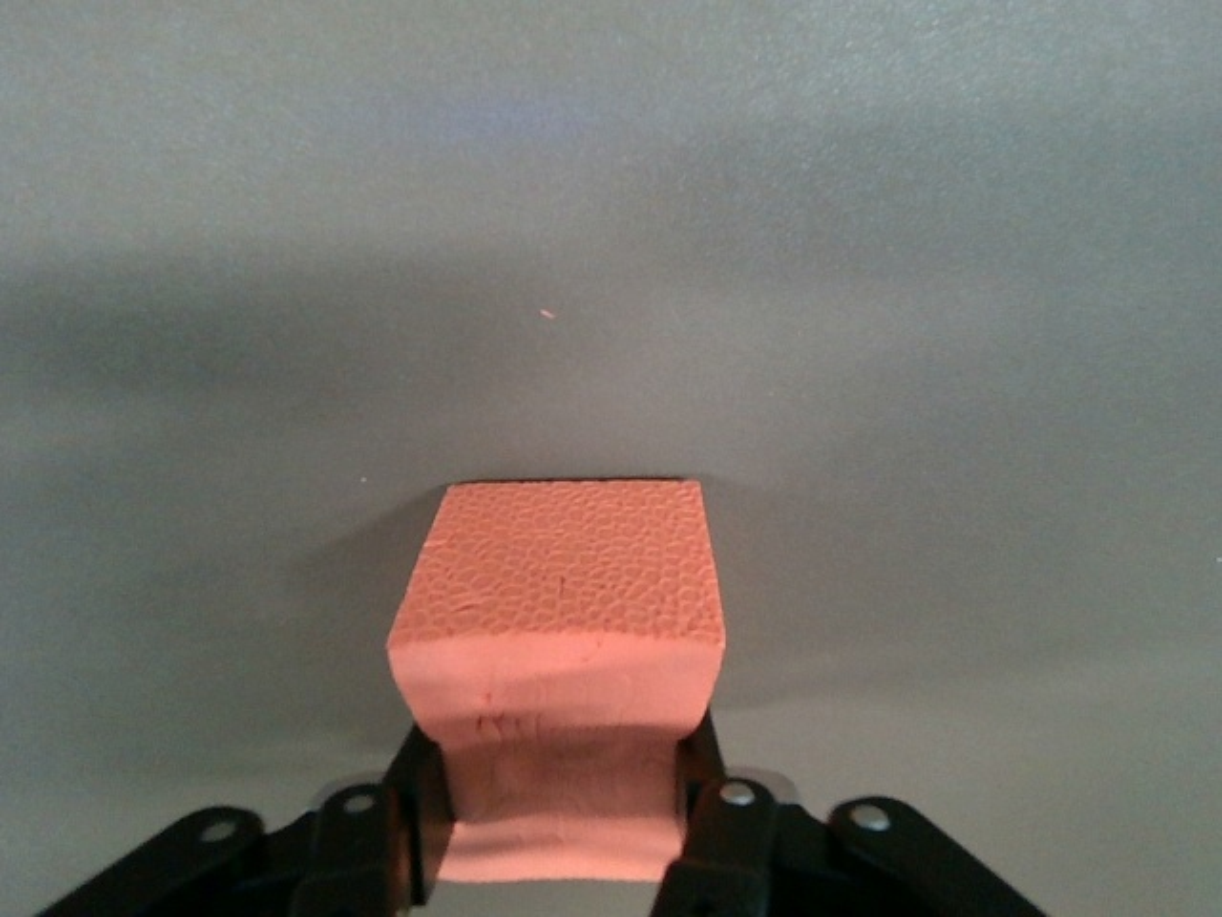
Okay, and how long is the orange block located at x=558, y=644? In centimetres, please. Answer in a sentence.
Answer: In the real world, the longest dimension of the orange block located at x=558, y=644 is about 8 centimetres.
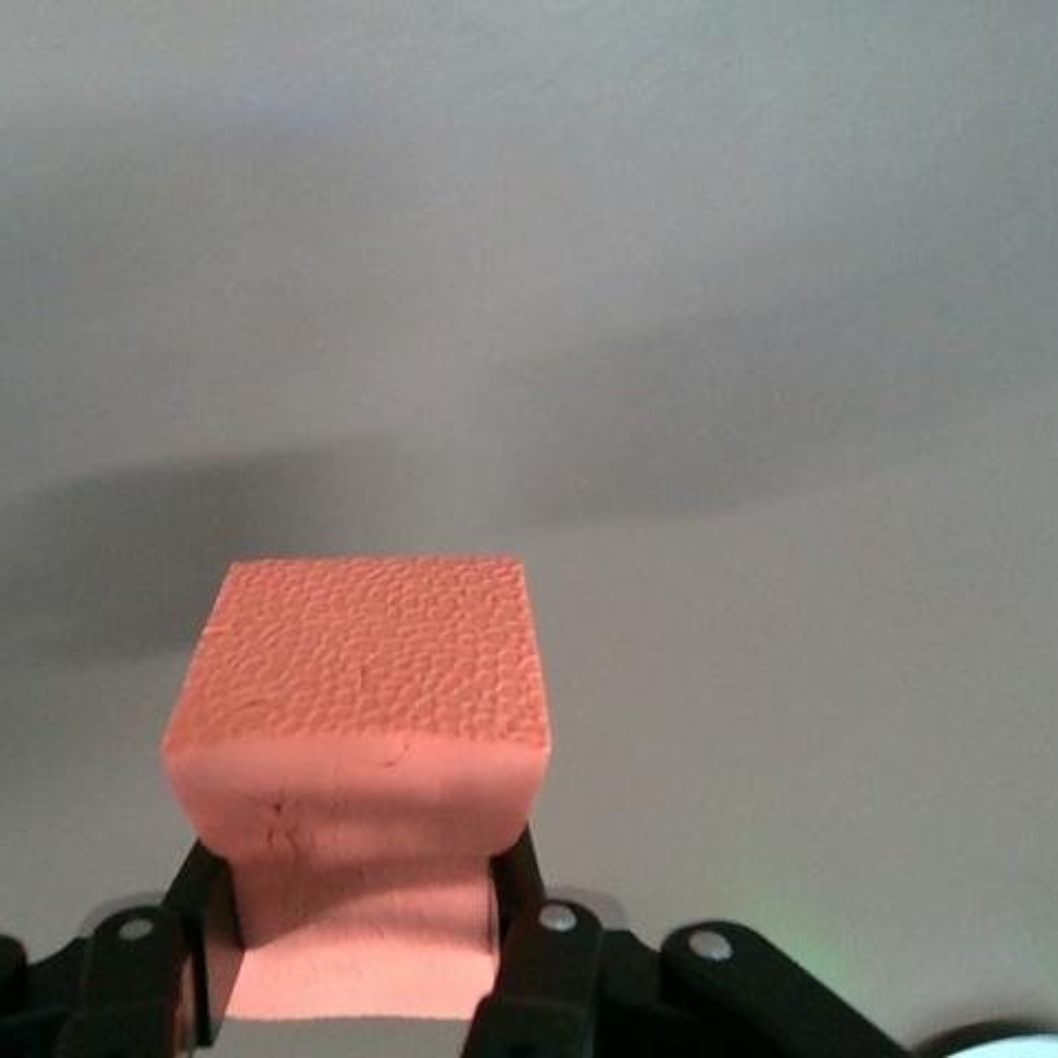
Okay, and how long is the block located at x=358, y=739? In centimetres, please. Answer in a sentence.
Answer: In the real world, the longest dimension of the block located at x=358, y=739 is about 8 centimetres.
